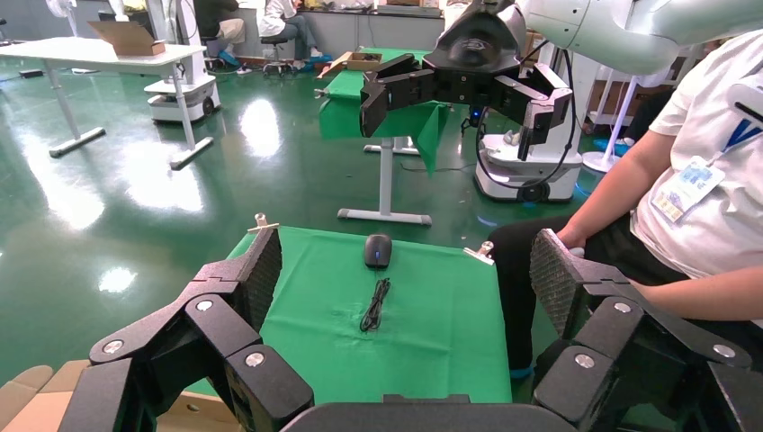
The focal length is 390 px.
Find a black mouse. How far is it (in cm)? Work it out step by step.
Pixel: (377, 250)
Endpoints: (378, 234), (378, 268)
Size in pixels = 268 - 234 = 34 px
Actual size ~ 7.9 cm
Distance from the camera = focal length * actual size / size in pixels = 390 * 7.9 / 34 = 90.6 cm
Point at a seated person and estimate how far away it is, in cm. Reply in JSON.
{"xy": [685, 216], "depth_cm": 63.8}
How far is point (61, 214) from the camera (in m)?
2.333
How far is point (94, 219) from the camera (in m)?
2.321
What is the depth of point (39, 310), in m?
1.738
